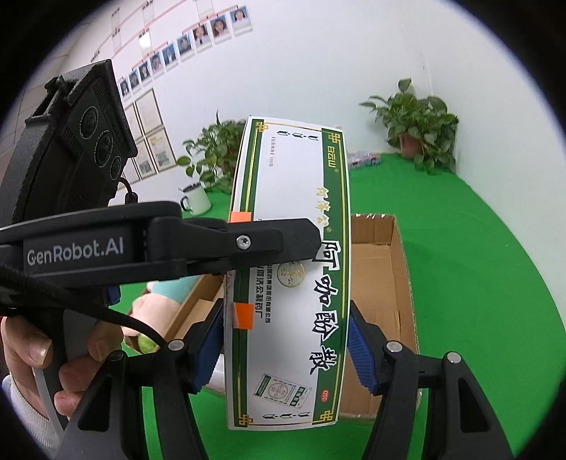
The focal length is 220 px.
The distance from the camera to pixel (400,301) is 0.276 meters.
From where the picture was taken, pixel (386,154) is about 0.962 meters away.
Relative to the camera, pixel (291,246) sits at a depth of 0.105 meters.
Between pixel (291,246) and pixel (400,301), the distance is 0.252 meters.
